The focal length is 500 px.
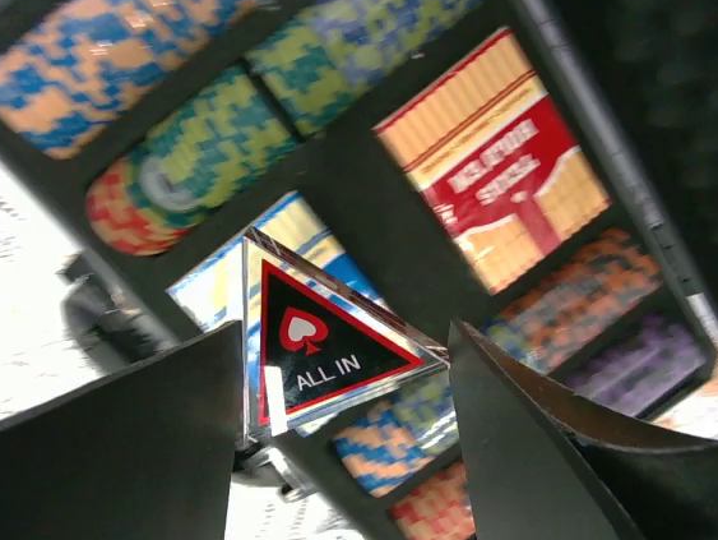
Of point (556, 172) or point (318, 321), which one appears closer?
point (318, 321)

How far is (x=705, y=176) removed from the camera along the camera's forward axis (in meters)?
0.217

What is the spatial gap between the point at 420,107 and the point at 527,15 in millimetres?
60

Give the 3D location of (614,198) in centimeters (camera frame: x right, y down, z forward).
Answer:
(11.8, -3.3, 23.1)

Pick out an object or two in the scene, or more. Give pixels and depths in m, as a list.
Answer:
- glossy red-edged triangle (322, 336): 0.140 m

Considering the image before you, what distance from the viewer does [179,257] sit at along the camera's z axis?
0.688 ft

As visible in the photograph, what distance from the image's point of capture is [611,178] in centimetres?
22.9

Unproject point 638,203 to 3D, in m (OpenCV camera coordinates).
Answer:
(0.131, -0.031, 0.234)

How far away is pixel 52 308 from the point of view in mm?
258

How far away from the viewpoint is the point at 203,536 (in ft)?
0.334

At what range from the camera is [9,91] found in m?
0.174

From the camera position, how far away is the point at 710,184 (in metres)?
0.217

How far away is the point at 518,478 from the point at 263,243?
8.4 centimetres

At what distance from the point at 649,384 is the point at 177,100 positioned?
0.249m

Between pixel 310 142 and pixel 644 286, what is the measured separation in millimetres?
163

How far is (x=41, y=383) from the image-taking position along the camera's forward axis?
0.266 meters

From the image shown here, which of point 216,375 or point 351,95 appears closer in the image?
point 216,375

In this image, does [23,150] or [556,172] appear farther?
[556,172]
